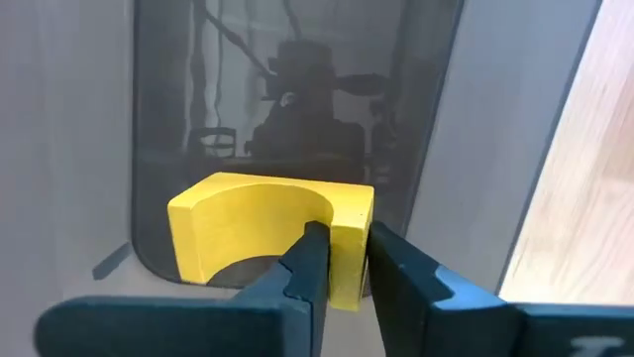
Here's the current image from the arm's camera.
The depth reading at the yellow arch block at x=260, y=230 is 123 mm.
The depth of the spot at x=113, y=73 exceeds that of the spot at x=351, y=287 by 31 mm.
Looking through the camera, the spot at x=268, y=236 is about 124 mm away.
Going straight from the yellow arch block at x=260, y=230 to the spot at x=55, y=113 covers 94 mm.
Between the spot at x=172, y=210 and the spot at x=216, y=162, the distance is 39 mm.
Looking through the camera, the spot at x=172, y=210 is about 101 mm away.
